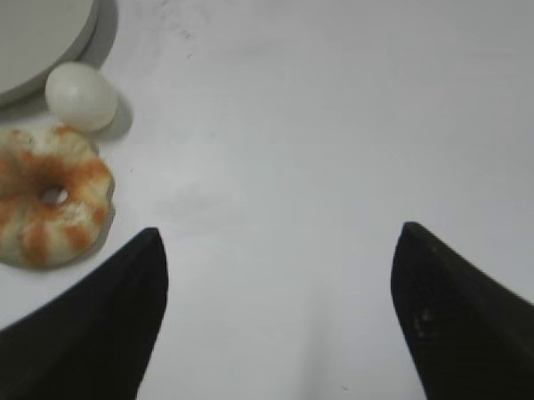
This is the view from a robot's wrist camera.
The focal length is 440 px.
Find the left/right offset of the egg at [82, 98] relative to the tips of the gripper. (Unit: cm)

Left 13.8 cm

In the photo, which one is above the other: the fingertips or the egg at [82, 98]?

The egg at [82, 98]

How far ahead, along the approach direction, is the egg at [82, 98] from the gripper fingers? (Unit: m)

About 0.210 m

